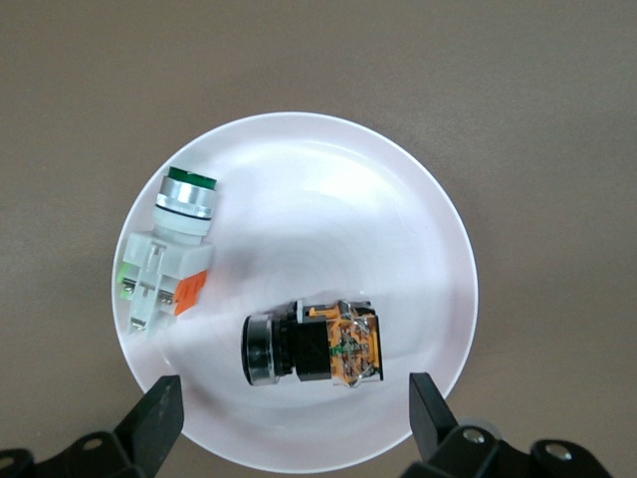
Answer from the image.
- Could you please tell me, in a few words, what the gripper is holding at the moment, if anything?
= Nothing at all
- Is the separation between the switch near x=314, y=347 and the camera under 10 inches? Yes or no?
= Yes.
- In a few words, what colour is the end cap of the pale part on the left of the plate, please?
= Dark green
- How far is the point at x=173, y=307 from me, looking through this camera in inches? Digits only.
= 7.3
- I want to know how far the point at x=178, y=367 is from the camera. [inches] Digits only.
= 8.3
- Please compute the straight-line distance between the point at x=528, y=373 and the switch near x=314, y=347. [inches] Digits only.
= 4.8
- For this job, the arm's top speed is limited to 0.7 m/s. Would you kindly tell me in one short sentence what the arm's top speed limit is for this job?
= The arm's top speed is limited to 0.7 m/s.
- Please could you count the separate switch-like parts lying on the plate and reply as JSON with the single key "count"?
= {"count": 2}
